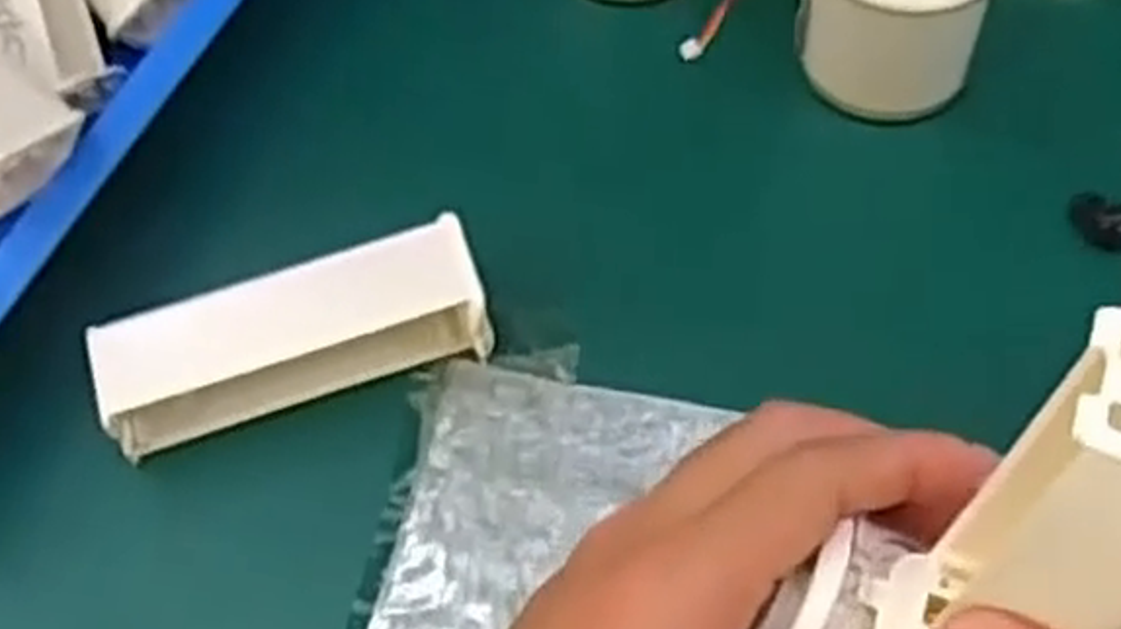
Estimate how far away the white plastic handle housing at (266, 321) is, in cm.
39.5
